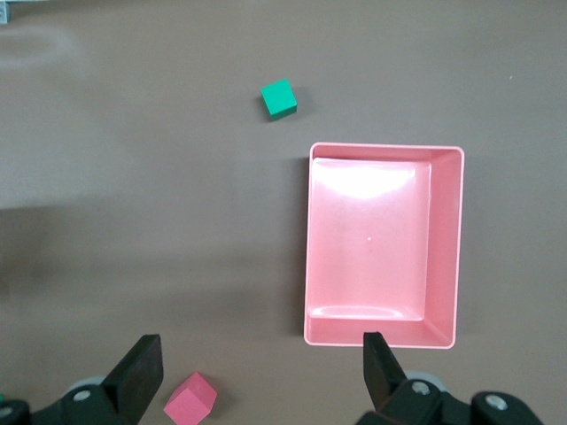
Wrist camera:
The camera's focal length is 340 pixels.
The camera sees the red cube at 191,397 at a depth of sixty centimetres.
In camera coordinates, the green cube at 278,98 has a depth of fifty-nine centimetres.
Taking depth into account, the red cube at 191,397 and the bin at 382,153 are fifty-four centimetres apart.
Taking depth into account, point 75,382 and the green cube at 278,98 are sixty-seven centimetres apart.
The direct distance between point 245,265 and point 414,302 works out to thirty-three centimetres.
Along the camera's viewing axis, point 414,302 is sixty-four centimetres out.
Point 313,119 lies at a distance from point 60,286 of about fifty-eight centimetres.
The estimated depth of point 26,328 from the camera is sixty-six centimetres.
